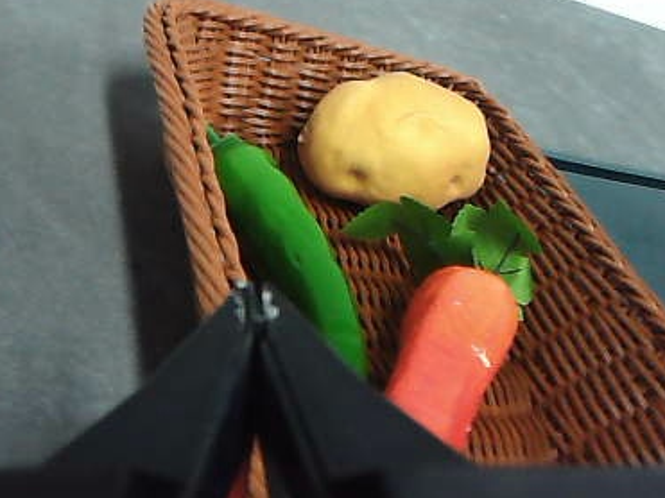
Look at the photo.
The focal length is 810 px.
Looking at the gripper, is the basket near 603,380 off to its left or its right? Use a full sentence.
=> Aligning the TCP with the basket near 603,380 requires a shift to the right.
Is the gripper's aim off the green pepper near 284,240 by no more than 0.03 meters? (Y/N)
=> N.
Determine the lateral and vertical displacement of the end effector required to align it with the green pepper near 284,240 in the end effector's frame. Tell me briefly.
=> Move the gripper 1.0 centimeters right and 6.3 centimeters down.
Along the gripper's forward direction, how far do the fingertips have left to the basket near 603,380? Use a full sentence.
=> Along the gripper's pointing direction, the basket near 603,380 lies ahead of the fingertips by 14.5 centimeters.
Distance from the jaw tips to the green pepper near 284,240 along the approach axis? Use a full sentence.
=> The axial distance from the jaws to the green pepper near 284,240 is 14.9 centimeters.
